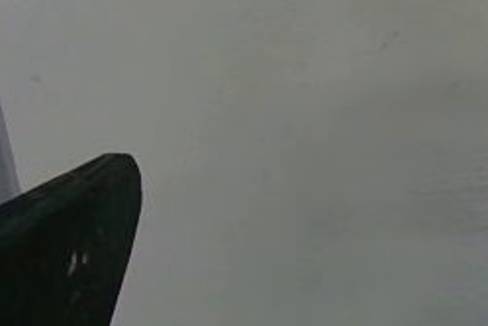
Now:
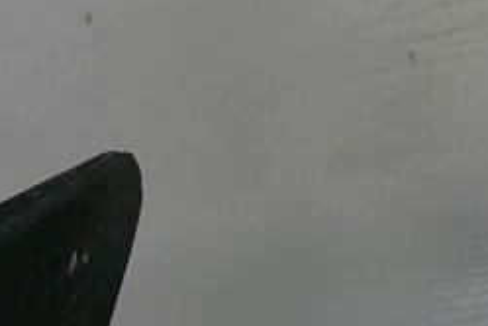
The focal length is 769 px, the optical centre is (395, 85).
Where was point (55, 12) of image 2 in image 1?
out of view
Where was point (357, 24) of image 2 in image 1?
out of view
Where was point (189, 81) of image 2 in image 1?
out of view
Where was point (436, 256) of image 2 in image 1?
out of view
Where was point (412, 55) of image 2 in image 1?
out of view
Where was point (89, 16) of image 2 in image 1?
out of view
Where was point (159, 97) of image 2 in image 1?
out of view
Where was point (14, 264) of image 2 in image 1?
on the gripper
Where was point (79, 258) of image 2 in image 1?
on the gripper
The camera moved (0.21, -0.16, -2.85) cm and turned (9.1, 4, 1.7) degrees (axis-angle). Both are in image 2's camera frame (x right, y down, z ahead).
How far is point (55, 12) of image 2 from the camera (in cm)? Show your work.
Match in image 1: out of view, so can't triangulate
Depth ≈ 29.9 cm
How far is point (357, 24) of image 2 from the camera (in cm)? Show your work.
Match in image 1: out of view, so can't triangulate
Depth ≈ 26.0 cm
